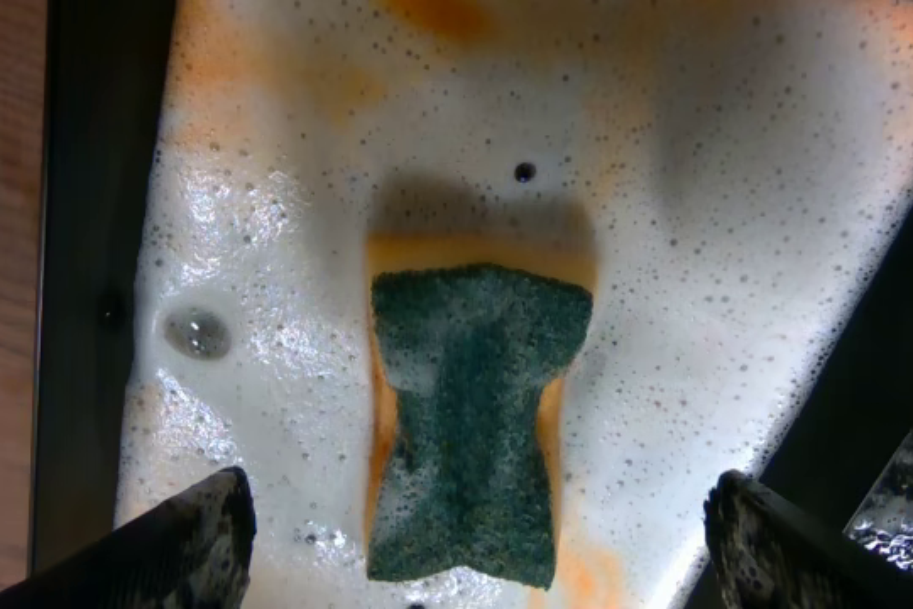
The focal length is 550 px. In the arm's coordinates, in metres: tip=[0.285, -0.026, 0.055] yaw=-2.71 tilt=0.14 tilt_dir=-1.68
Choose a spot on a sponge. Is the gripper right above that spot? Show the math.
Sponge: at (474, 422)
Where the gripper would land: (465, 395)
Error right in the image ≈ 0.002 m
Error up in the image ≈ -0.008 m
Image right, in the arm's axes = (cos(yaw), sin(yaw)) = (cos(-2.71), sin(-2.71)) = (-0.908, -0.418)
Image up, in the arm's axes = (-sin(yaw), cos(yaw)) = (0.418, -0.908)
Move = error right * image right + error up * image up = 0.002 * (-0.908, -0.418) + (-0.008) * (0.418, -0.908) = (-0.005, 0.006) m
New position = tip + move = (0.285, -0.026) + (-0.005, 0.006) = (0.280, -0.020) m
Distance to move = sqrt((-0.005)^2 + 0.006^2) = 0.008 m
Lined up (within 0.02 m)? 0.008 < 0.02, so yes
